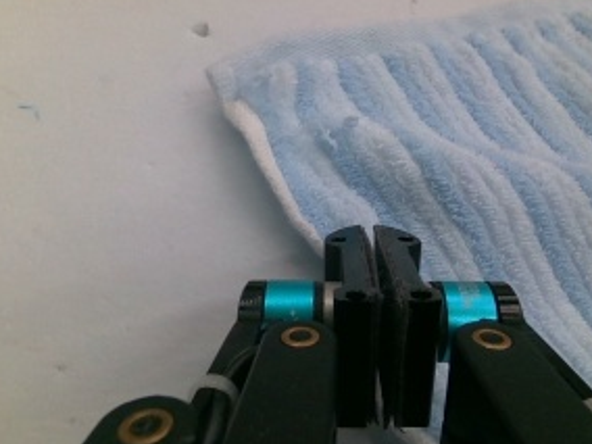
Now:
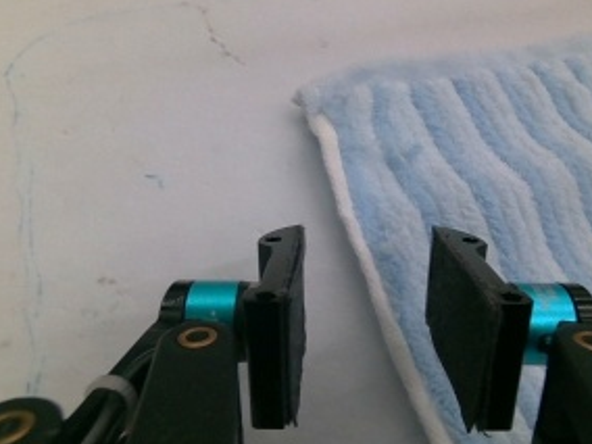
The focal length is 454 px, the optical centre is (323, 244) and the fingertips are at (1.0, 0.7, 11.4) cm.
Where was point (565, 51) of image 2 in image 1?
[502, 19]
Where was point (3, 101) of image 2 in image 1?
out of view
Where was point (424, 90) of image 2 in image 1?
[352, 70]
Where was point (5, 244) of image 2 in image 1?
out of view
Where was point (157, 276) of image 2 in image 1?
[29, 211]
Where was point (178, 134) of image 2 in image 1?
[60, 66]
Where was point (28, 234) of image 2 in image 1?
out of view
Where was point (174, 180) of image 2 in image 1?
[53, 111]
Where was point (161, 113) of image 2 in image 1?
[41, 44]
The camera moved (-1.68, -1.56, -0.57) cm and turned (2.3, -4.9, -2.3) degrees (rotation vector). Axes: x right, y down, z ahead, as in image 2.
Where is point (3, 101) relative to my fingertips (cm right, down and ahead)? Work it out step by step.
Same point in image 1: out of view, so can't triangulate
Depth by eye ≈ 15.0 cm
Right of the camera = (x − centre x) × depth / focal length = (3 − 323) × 15.0 / 454 = -10.6 cm
Down from the camera = (y − centre y) × depth / focal length = (101 − 244) × 15.0 / 454 = -4.7 cm
From the fingertips = (right, down, depth) − fingertips = (-10.6, -4.7, 15.0) − (1.0, 0.7, 11.4) = (-11.6, -5.4, 3.6) cm
Between the fingers? no
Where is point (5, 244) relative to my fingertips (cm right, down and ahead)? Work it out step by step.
Same point in image 1: out of view, so can't triangulate
Depth by eye ≈ 12.5 cm
Right of the camera = (x − centre x) × depth / focal length = (5 − 323) × 12.5 / 454 = -8.8 cm
Down from the camera = (y − centre y) × depth / focal length = (244 − 244) × 12.5 / 454 = 0.0 cm
From the fingertips = (right, down, depth) − fingertips = (-8.8, 0.0, 12.5) − (1.0, 0.7, 11.4) = (-9.8, -0.7, 1.1) cm
Between the fingers? no
